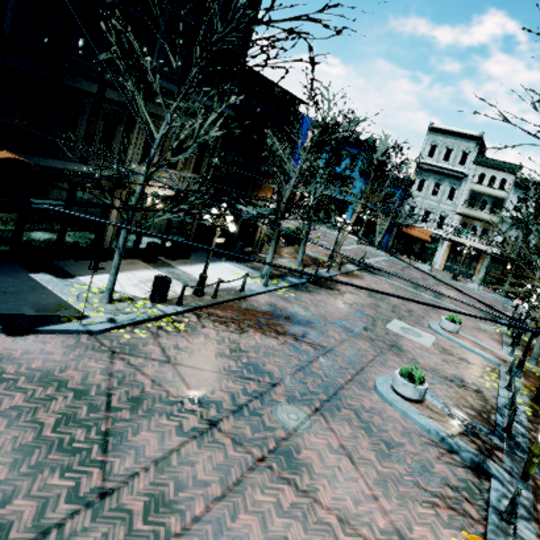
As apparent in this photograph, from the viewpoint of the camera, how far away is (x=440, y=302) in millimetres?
29550

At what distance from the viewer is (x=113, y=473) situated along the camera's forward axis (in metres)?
7.80

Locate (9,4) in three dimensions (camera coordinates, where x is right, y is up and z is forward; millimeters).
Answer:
(-7126, 7264, 10585)

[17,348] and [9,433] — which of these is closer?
[9,433]

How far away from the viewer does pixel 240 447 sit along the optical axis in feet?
31.0

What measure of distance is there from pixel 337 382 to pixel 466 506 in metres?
4.54

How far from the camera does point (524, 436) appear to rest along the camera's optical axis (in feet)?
45.1

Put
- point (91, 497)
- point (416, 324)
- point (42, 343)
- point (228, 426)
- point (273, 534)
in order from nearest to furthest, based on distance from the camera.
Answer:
1. point (91, 497)
2. point (273, 534)
3. point (228, 426)
4. point (42, 343)
5. point (416, 324)

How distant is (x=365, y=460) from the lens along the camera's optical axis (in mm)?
10384

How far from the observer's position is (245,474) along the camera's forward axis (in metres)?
8.76

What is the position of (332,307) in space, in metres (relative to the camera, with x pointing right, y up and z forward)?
(3.02, -1.68, 20.84)

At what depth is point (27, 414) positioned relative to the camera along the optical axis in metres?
8.42

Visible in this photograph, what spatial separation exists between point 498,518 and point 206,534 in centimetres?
636

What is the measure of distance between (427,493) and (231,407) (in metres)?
4.68

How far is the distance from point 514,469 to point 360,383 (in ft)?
14.4

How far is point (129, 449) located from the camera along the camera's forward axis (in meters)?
8.41

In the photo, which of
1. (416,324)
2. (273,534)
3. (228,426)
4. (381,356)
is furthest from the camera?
(416,324)

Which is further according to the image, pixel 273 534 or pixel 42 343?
pixel 42 343

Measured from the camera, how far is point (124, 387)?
1008 cm

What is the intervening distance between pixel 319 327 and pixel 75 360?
9844 mm

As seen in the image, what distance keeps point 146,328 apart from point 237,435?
15.8ft

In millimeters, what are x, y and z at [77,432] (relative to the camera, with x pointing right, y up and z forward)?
(-3630, -2989, 8387)

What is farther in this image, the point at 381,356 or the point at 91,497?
the point at 381,356
